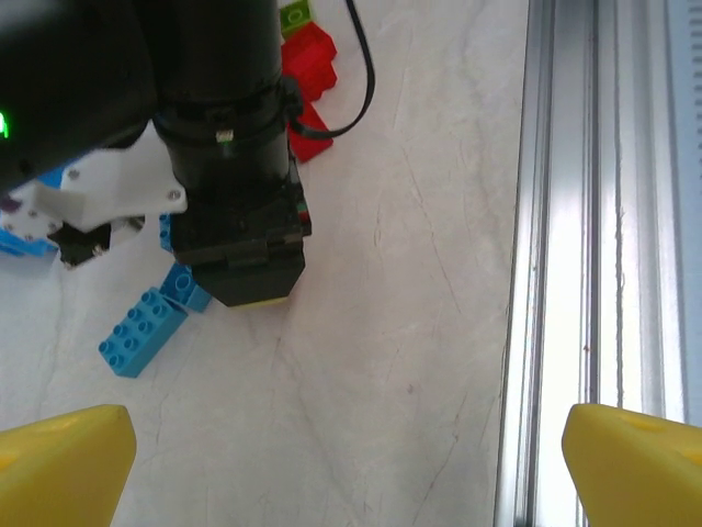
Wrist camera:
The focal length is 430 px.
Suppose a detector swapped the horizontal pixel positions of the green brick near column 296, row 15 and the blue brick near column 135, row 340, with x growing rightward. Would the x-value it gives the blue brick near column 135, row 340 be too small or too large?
too large

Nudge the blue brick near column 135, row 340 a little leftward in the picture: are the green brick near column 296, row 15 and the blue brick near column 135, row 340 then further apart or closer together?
further apart

